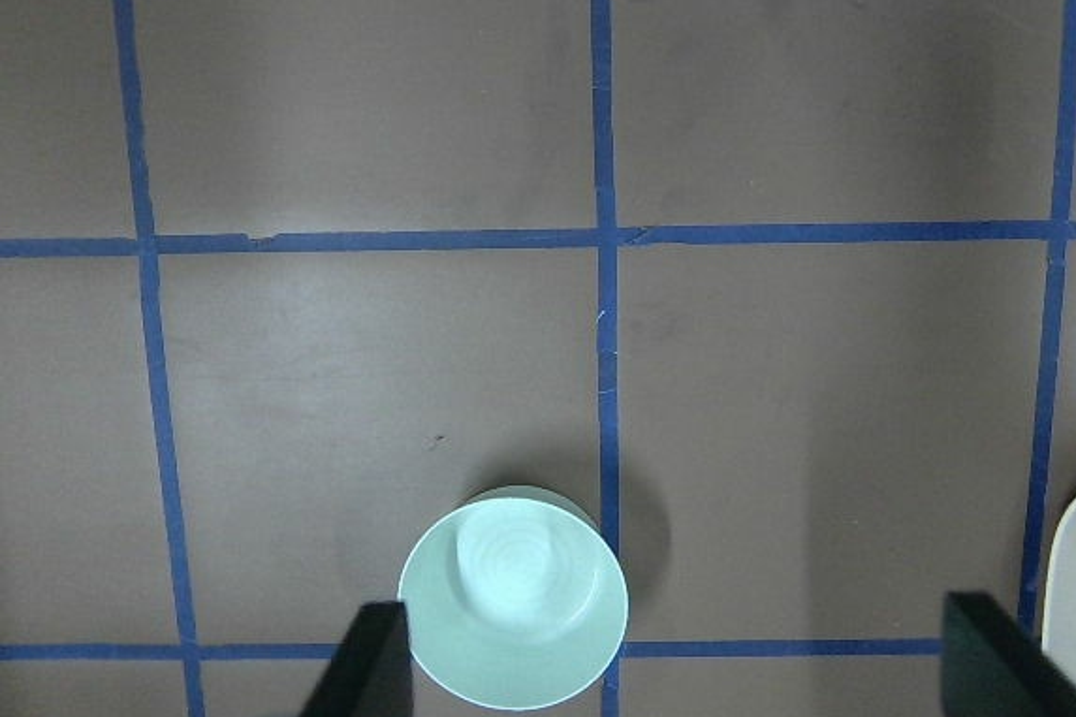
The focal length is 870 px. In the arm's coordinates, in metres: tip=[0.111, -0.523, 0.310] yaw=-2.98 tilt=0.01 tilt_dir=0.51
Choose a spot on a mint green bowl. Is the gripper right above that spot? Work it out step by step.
Mint green bowl: at (512, 588)
Spot straight below the gripper: (637, 341)
Offset right in the picture ≈ -0.072 m
Offset up in the picture ≈ -0.140 m
Picture right, in the arm's axes = (cos(yaw), sin(yaw)) = (cos(-2.98), sin(-2.98)) = (-0.987, -0.161)
Picture up, in the arm's axes = (-sin(yaw), cos(yaw)) = (0.161, -0.987)
Move = offset right × picture right + offset up × picture up = -0.072 × (-0.987, -0.161) + (-0.140) × (0.161, -0.987) = (0.049, 0.150) m
Target = tip + move = (0.111, -0.523) + (0.049, 0.150) = (0.160, -0.373) m
Length of the move = √(0.049² + 0.150²) = 0.158 m
Lined up (within 0.02 m)? 0.158 ≥ 0.02, so no
